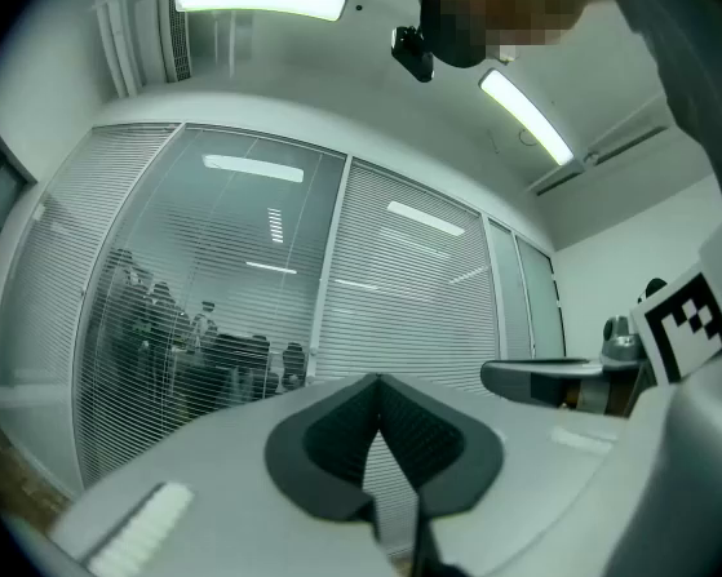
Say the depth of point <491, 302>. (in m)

1.036 m

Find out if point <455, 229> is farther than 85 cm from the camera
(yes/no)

Yes

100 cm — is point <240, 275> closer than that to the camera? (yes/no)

Yes

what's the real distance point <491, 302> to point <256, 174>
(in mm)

1449 mm

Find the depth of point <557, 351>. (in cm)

116.9 cm

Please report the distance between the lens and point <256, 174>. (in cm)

78.3 cm

